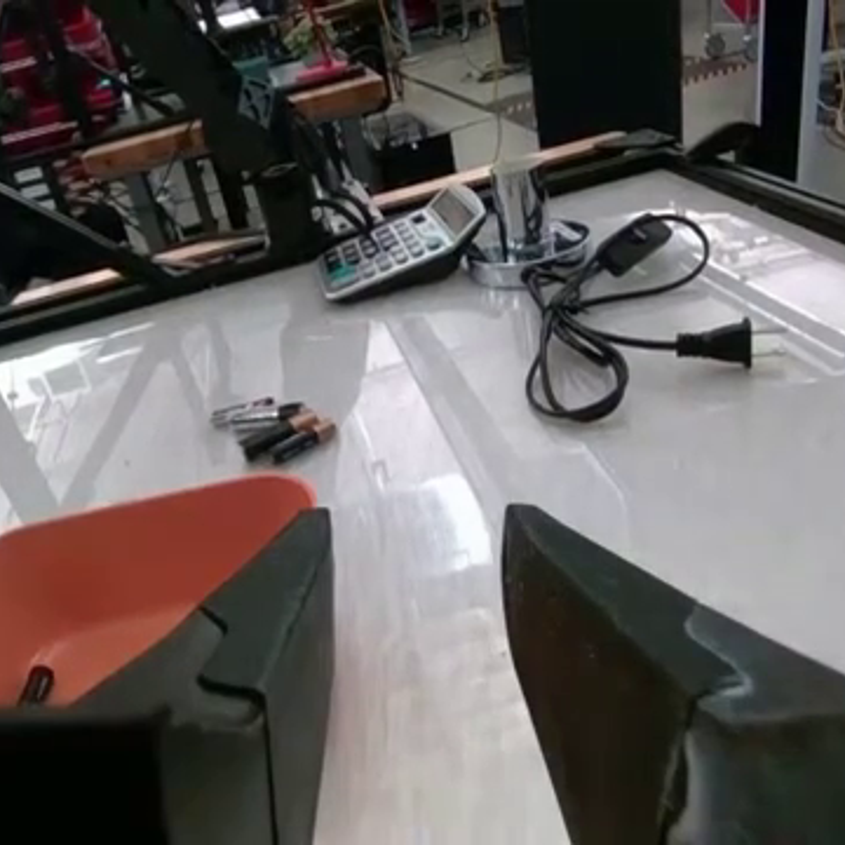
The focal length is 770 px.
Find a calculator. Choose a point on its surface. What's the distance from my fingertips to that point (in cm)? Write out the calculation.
Where the fingertips would meet: pixel (425, 553), depth ~ 10.9 cm
Calculator: pixel (409, 254), depth ~ 61.3 cm
Ahead = object depth - fingertip depth = 61.3 - 10.9 = 50.4 cm
Right of the fingertips ~ 3.6 cm
Down from the fingertips ~ -15.3 cm
Distance = sqrt(ahead**2 + right**2 + down**2) = sqrt(50.4**2 + 3.6**2 + (-15.3)**2) = 52.8 cm
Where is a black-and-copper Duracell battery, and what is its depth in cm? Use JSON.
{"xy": [303, 442], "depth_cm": 43.4}
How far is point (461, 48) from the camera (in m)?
5.112
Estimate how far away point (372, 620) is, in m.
0.312
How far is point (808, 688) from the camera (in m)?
0.059
